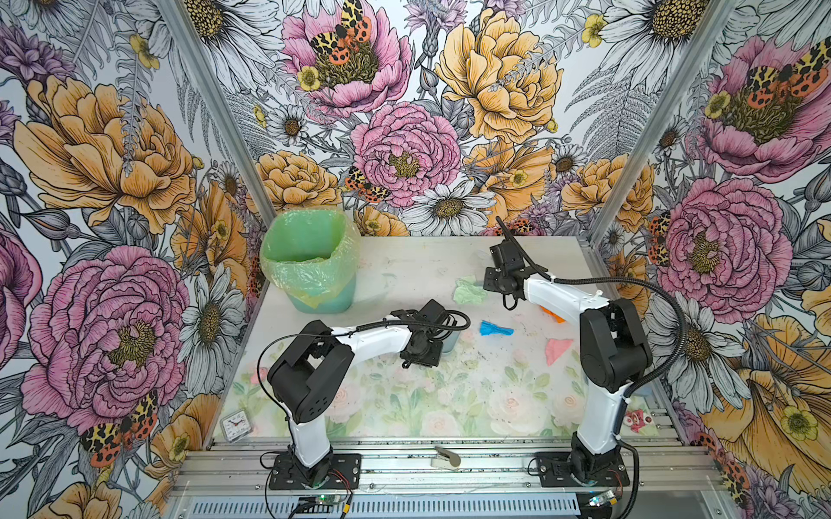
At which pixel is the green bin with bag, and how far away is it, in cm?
(307, 253), 106.0 cm
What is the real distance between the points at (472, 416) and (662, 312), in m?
0.62
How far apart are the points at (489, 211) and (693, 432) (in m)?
0.84
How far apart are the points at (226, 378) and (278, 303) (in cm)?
24.6
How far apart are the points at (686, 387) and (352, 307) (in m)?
0.95
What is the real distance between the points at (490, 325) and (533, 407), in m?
0.25
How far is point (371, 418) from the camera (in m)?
0.83
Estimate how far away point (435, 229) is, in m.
1.24
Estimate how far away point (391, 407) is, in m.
0.85
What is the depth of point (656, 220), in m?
0.96
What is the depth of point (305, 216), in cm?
94.8
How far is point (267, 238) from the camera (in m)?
0.87
